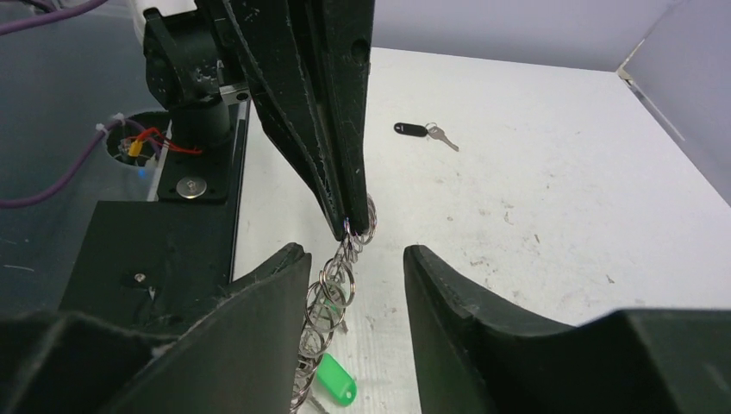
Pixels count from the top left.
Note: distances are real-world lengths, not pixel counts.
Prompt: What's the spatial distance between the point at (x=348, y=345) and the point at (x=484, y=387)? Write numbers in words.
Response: twenty-nine centimetres

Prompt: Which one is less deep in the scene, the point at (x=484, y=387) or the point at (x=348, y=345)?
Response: the point at (x=484, y=387)

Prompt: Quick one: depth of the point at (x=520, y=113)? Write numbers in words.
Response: sixty centimetres

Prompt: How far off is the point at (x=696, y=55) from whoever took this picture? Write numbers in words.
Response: sixty-four centimetres

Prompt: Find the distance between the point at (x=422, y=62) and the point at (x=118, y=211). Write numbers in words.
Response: fifty-one centimetres

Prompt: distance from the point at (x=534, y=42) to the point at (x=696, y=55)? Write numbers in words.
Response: twenty-six centimetres

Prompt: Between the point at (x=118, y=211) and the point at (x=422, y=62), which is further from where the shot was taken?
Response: the point at (x=422, y=62)

